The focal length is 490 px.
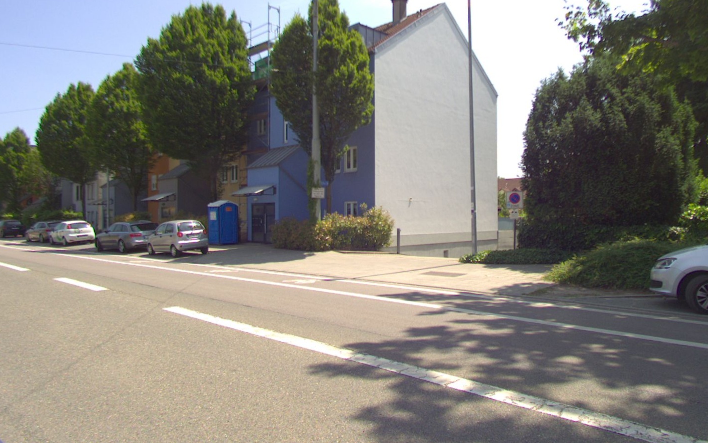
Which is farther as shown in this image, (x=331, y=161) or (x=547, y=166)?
(x=331, y=161)

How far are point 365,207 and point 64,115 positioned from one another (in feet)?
106

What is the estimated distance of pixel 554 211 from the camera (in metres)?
15.6

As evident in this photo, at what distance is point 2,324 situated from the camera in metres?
7.34

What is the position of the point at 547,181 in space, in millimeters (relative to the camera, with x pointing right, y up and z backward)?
(6209, 1263, -15443)

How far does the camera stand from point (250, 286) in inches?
437

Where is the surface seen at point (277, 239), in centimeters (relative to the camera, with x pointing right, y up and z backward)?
(-344, -78, -2281)

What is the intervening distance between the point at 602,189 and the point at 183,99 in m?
22.5

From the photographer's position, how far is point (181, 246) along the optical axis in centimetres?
2128

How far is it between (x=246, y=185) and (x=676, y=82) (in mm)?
20751

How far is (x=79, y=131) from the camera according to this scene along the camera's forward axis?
43.1 m

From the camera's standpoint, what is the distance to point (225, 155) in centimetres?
2946

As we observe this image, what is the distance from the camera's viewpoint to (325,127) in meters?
22.4

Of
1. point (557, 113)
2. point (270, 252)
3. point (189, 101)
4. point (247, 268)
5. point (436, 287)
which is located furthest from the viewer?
point (189, 101)

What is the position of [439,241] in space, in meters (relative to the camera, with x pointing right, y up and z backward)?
(4.83, -1.07, -27.40)

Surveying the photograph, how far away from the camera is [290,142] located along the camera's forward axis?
87.9 feet

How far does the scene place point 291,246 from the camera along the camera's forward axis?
2198 cm

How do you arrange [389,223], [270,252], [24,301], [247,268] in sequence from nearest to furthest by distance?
[24,301]
[247,268]
[270,252]
[389,223]

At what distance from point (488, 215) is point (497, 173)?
3.02 m

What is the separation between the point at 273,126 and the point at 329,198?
7.34 m

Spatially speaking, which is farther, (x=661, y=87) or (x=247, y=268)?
(x=247, y=268)

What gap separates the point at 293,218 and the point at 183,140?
24.4ft

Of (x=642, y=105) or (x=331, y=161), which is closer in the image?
(x=642, y=105)
